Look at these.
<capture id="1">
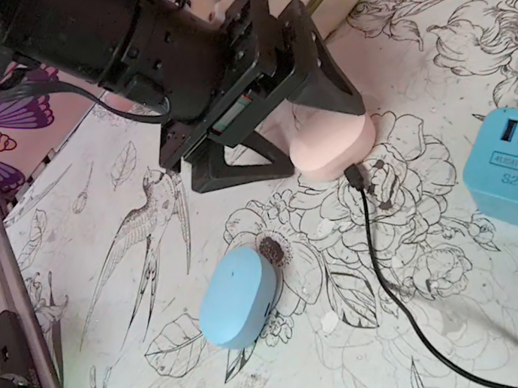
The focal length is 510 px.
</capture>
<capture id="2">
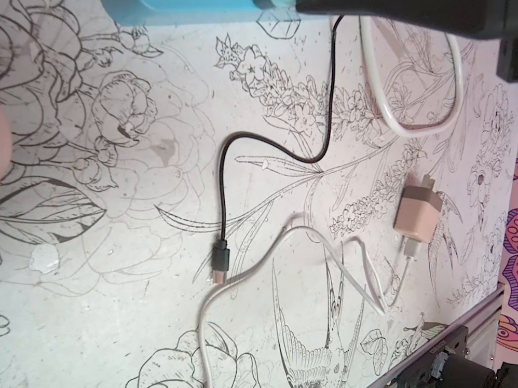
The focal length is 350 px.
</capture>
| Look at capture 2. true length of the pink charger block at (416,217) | 0.068 m |
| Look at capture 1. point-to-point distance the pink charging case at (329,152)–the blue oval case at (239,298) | 0.103 m |
